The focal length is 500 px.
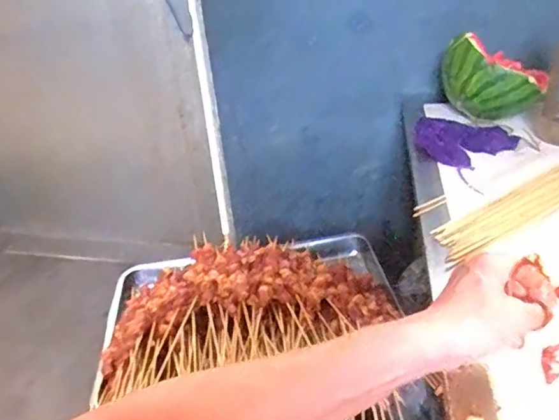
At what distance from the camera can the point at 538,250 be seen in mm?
562

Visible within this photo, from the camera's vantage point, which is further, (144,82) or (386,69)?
(144,82)

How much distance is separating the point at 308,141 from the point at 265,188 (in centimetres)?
15.2

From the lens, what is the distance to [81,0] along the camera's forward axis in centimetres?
115.2

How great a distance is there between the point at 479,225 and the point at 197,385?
432 millimetres

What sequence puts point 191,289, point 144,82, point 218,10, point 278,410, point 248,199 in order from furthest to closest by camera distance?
point 144,82 > point 248,199 > point 218,10 > point 191,289 > point 278,410

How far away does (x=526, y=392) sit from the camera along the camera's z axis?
1.378 ft

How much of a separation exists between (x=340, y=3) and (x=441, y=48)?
0.745ft

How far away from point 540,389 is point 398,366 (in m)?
0.158

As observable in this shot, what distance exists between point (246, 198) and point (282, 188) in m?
0.094

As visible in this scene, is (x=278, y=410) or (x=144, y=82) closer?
(x=278, y=410)

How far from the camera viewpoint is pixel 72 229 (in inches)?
73.12

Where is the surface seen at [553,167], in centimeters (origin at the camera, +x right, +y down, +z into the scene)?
(39.5, -6.1, 72.6)

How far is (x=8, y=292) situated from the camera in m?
1.356

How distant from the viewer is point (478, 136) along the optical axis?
0.811 m

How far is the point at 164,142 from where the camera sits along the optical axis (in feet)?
4.299

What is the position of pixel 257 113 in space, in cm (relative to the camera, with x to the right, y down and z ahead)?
(-5.1, -22.0, 114.7)

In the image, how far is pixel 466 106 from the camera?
2.806 ft

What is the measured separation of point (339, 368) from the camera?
0.338 metres

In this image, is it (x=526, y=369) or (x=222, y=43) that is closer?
(x=526, y=369)

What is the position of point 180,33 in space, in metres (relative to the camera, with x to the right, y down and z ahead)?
(-0.226, -0.403, 1.153)

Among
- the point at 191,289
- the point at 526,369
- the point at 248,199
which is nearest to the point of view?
the point at 526,369

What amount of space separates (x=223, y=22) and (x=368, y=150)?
1.380ft
